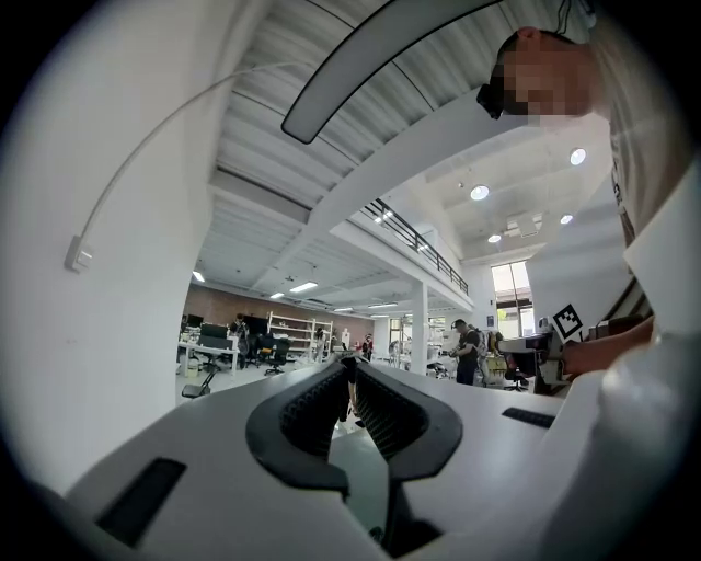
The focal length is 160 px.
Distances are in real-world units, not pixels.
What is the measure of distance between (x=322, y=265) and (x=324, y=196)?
80.10 inches

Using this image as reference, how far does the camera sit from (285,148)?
1108mm

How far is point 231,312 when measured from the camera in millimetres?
4993

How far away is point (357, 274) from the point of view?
13.033 feet

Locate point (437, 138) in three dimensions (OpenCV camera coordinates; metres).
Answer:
(0.562, -0.916, 0.780)

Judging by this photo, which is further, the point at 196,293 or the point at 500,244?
the point at 500,244

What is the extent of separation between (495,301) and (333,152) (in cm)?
822.6

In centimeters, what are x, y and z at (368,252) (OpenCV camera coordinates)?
(27.8, -42.9, 231.3)

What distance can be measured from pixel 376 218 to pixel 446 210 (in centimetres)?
449.2

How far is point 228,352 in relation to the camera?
3.278m

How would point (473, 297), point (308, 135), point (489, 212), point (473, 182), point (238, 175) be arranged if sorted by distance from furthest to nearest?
point (473, 297)
point (489, 212)
point (473, 182)
point (238, 175)
point (308, 135)

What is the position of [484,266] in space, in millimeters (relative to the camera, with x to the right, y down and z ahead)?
(6384, -757, 6526)

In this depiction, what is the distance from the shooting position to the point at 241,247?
2880 millimetres

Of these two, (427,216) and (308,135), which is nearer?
(308,135)

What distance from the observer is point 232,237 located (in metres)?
2.551

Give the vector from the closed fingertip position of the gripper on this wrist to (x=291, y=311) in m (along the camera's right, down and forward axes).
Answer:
(-2.158, 1.040, 5.925)

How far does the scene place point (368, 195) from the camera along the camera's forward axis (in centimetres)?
128.3

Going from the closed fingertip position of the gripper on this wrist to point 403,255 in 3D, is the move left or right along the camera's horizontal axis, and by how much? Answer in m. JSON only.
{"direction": "right", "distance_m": 0.986}

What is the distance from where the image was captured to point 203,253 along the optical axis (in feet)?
10.468

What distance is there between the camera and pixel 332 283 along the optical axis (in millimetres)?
4789

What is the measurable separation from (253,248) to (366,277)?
102.80 inches

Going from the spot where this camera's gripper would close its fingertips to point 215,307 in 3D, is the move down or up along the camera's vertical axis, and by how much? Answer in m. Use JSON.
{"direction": "down", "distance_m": 0.773}

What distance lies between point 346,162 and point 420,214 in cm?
459.8

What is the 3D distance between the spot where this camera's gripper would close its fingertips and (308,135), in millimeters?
1073

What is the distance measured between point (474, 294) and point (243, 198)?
28.419 ft

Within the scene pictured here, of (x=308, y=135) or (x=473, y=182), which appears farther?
(x=473, y=182)

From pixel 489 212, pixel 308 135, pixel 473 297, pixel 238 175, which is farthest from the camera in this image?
pixel 473 297
